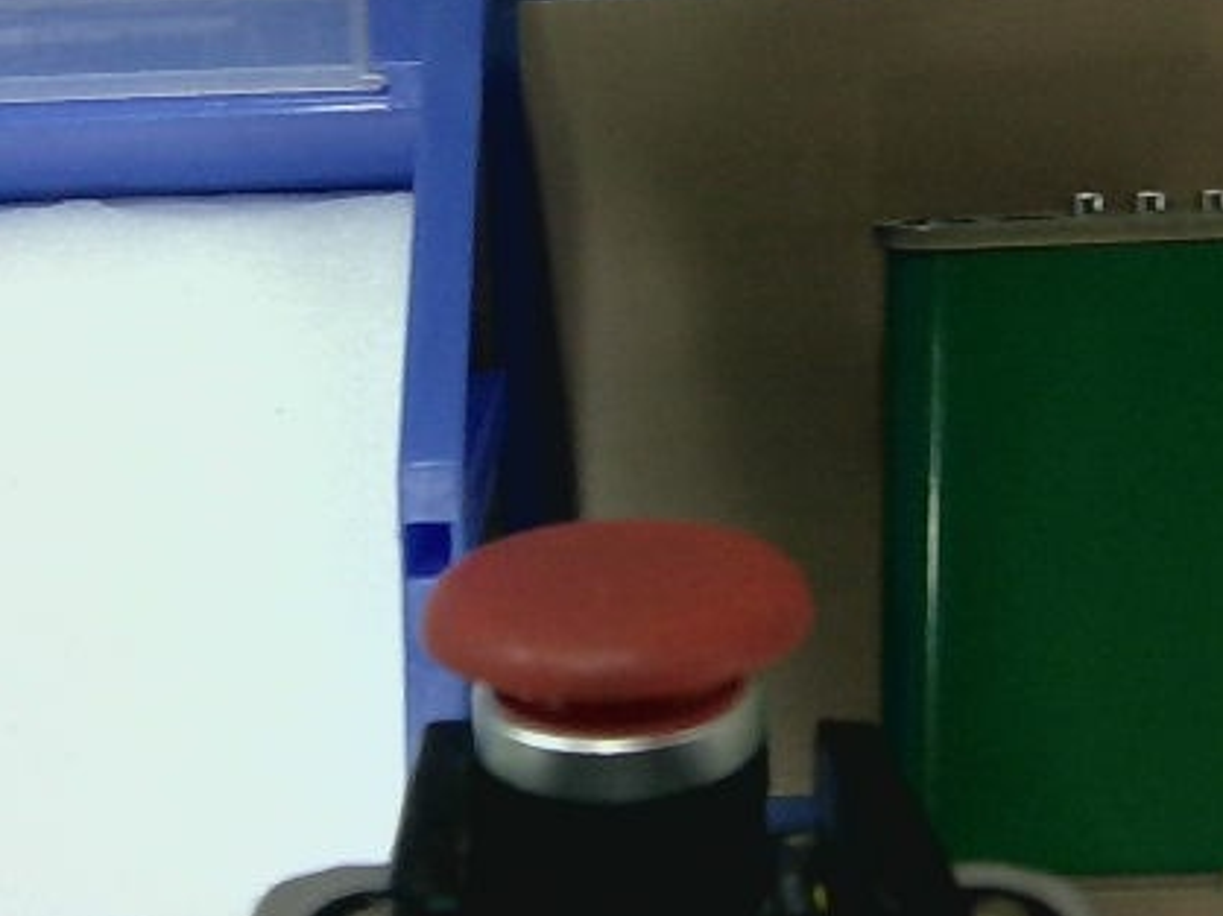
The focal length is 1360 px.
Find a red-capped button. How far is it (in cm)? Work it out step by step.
Position in the image: (592, 621)
Edges: (425, 623), (808, 623)
Apparent size = 808 - 425 = 383 px
Physical size: about 4.2 cm
Distance = focal length * physical size / apparent size = 1360 * 4.2 / 383 = 14.9 cm
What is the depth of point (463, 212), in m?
0.272
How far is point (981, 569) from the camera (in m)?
0.311
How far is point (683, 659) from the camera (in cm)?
13.7
